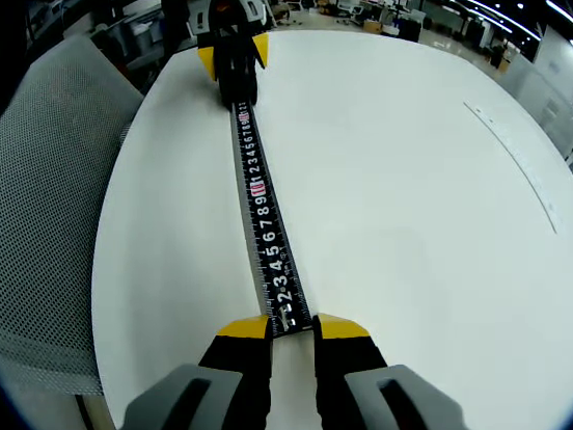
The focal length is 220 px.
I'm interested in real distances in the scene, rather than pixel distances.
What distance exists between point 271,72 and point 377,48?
0.337m

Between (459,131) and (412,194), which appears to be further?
(459,131)

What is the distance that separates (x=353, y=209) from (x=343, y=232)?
0.074 ft

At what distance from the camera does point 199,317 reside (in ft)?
0.424

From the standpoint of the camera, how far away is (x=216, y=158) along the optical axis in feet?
0.657

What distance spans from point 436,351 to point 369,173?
16.1 cm

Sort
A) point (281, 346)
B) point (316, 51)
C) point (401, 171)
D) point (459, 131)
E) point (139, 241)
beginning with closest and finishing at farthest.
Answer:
1. point (281, 346)
2. point (139, 241)
3. point (401, 171)
4. point (459, 131)
5. point (316, 51)

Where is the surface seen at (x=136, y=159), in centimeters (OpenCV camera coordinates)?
(-17.5, -6.4, 20.8)

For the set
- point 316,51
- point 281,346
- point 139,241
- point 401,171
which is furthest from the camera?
point 316,51

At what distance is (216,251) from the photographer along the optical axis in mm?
153

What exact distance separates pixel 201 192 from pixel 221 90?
0.134 m

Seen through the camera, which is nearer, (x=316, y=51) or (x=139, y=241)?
(x=139, y=241)

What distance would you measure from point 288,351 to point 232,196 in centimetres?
12.4

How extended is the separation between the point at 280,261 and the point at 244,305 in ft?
0.128

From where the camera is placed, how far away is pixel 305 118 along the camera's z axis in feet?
0.751

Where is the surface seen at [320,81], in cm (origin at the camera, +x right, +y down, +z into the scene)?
(5.0, -19.7, 28.0)

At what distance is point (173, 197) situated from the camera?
0.179 meters

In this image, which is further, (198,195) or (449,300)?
(198,195)

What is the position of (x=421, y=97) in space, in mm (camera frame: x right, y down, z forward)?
(223, -194, 275)

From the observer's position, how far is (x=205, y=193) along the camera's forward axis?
0.589ft

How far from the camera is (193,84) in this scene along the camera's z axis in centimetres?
29.5

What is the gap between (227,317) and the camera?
0.130m

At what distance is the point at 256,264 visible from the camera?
0.456ft
